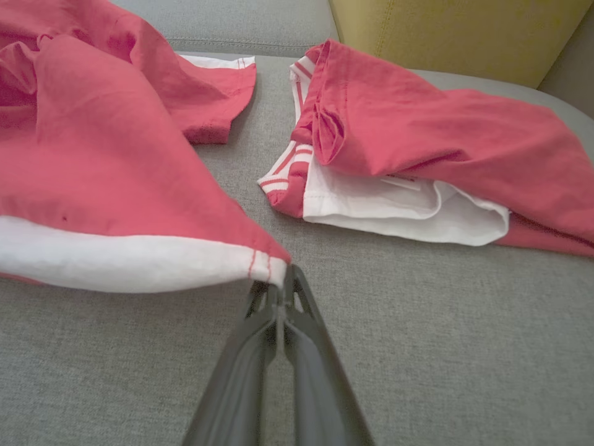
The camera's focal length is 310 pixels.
Prompt: camera to the spot at 57,137 distance pls
Roughly is fine.
Response: 7 inches or so.

Prompt: The spot at 549,428 and the spot at 165,26: which of them is farther from the lens?
Response: Farther: the spot at 165,26

Prompt: Tell me if the spot at 560,88 is farther away than the spot at 152,137. Answer yes or no.
Response: Yes.

Prompt: how far between the spot at 141,119 and the spot at 560,88
Roughly is fine.
Response: Just about 24 inches.

Prompt: What's the camera depth reading for the spot at 341,160? Roughly is fine.
Response: I'd estimate 7 inches.

Prompt: How far is the spot at 141,119 from me, looking through this camera? Roughly is fine.
Response: Its depth is about 6 inches.

